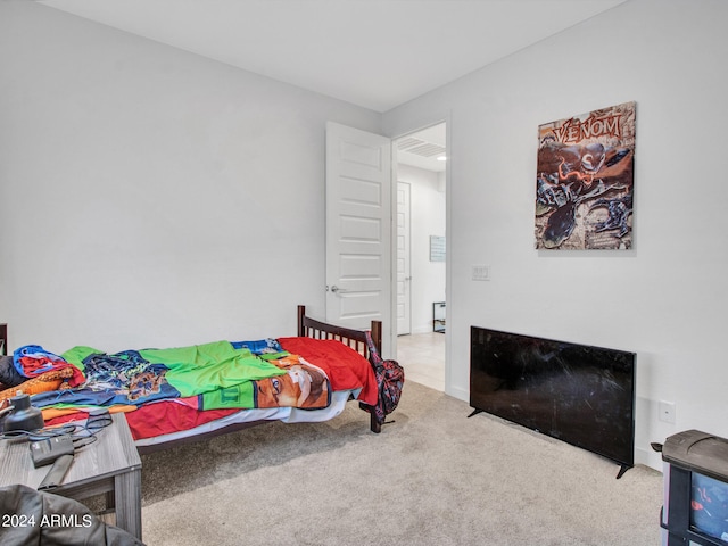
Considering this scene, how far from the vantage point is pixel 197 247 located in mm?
3041

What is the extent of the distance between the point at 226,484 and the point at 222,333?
4.37 ft

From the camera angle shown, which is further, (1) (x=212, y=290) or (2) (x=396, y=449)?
(1) (x=212, y=290)

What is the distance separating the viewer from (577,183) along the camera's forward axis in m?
2.53

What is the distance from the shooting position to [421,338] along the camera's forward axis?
5961 mm

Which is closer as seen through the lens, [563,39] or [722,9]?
[722,9]

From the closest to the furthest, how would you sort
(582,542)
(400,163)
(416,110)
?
(582,542)
(416,110)
(400,163)

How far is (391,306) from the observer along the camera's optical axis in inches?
160

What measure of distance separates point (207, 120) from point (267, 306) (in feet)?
5.00

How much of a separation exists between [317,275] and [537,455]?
221cm

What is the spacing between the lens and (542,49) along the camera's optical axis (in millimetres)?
2758

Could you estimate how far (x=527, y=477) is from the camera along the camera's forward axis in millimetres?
2137

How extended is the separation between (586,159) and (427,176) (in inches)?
158

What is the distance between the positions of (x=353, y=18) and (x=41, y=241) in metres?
2.36

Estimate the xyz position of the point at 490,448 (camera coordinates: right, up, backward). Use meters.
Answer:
(0.77, -1.07, -2.46)

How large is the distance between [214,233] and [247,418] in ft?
5.07

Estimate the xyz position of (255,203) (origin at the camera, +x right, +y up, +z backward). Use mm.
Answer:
(-891, 574, -3324)

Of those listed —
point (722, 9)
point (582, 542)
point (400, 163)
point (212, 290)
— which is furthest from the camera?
point (400, 163)

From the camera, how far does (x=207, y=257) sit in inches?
121

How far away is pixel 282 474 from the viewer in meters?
2.14

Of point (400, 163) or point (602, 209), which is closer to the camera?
point (602, 209)

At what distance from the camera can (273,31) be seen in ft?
8.82

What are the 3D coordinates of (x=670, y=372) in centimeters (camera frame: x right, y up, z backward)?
(167, -54, -220)
